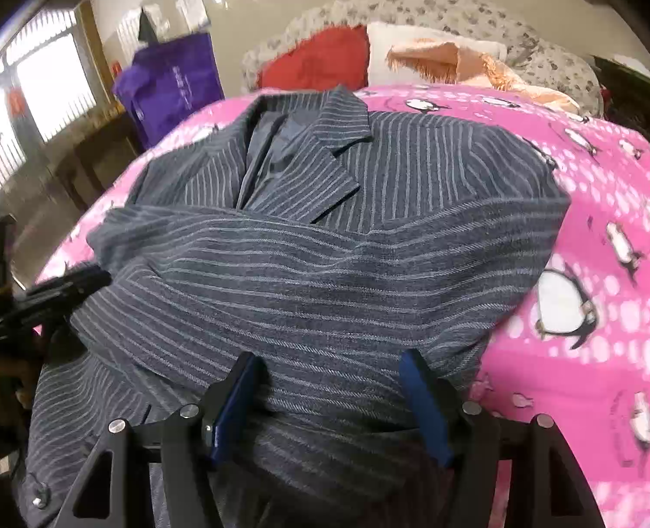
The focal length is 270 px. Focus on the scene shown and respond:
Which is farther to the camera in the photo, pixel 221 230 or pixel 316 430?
pixel 221 230

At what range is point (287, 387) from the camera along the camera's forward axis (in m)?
0.105

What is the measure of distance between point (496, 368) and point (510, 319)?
2.8 cm

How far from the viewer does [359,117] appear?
20.6 cm

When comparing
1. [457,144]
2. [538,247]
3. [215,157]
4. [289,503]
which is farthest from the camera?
[215,157]

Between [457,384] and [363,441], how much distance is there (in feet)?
0.163

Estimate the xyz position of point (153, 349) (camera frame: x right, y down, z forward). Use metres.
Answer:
(-0.094, 0.044, 0.119)

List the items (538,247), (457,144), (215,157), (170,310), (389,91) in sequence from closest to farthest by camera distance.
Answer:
(538,247) → (170,310) → (457,144) → (215,157) → (389,91)

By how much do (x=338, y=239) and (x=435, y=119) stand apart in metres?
0.130

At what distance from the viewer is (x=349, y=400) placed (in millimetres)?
100

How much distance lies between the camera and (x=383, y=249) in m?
0.122

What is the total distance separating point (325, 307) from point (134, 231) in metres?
0.205

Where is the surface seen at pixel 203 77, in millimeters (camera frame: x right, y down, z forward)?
(-324, -516, 544)

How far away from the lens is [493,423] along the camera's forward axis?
2.29 inches

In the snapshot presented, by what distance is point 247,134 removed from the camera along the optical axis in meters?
0.243

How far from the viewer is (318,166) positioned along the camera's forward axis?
19.8 centimetres

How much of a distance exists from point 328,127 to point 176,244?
0.511ft

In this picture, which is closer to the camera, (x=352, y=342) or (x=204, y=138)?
(x=352, y=342)

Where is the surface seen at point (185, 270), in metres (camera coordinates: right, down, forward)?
(-0.088, 0.003, 0.153)

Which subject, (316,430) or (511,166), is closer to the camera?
(316,430)

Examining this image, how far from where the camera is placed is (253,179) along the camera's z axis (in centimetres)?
22.6

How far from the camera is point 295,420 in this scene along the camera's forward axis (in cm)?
10.0

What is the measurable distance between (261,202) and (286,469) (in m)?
0.183
